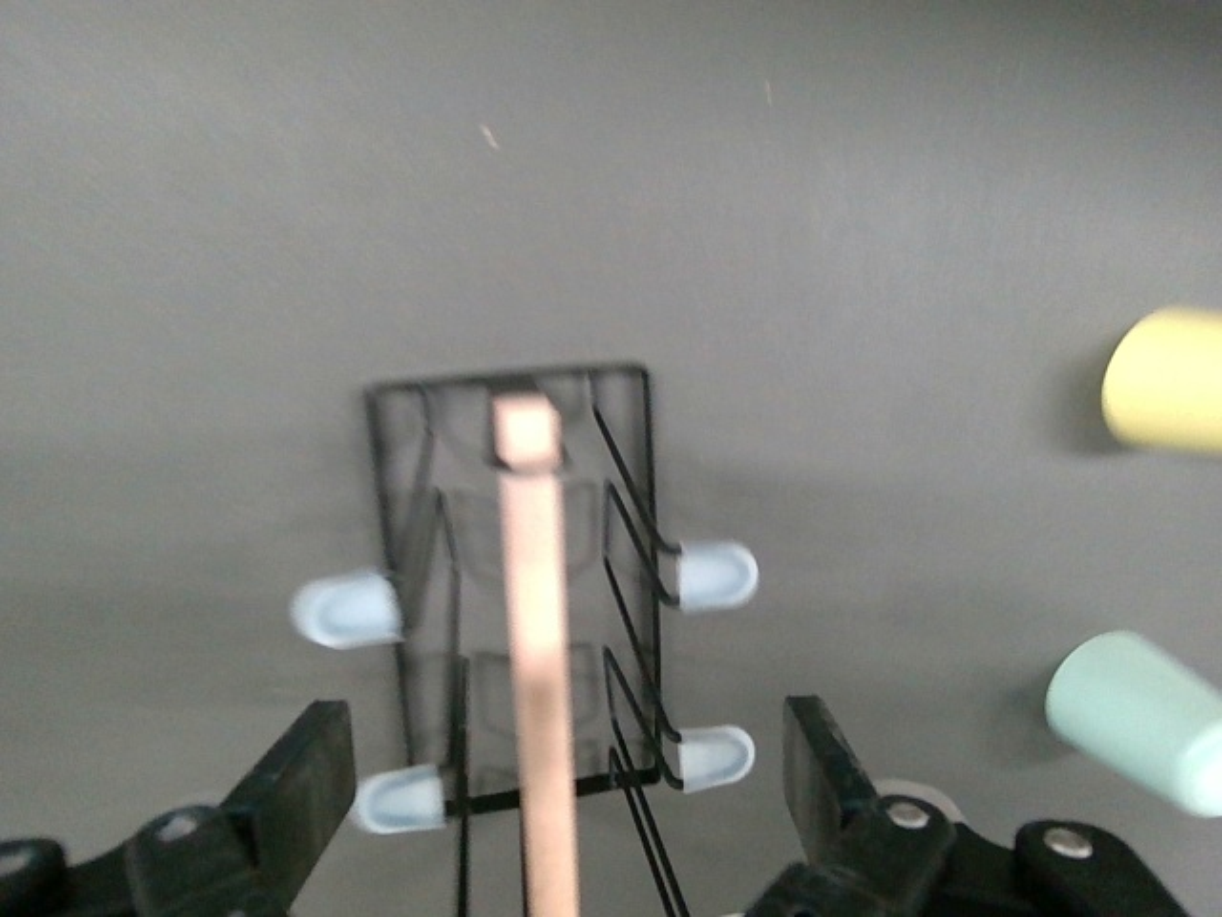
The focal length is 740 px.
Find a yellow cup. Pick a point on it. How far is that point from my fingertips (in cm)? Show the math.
Where the fingertips would meet: pixel (570, 746), depth ≈ 16.4 cm
Yellow cup: pixel (1165, 371), depth ≈ 37.4 cm
Ahead = object depth - fingertip depth = 37.4 - 16.4 = 21.0 cm
Right of the fingertips ≈ 29.0 cm
Down from the fingertips ≈ -11.1 cm
Distance = √(ahead² + right² + down²) = √(21.0² + 29.0² + (-11.1)²) = 37.5 cm
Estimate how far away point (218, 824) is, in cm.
10.7
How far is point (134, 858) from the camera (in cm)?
9.9
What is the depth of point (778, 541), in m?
0.393
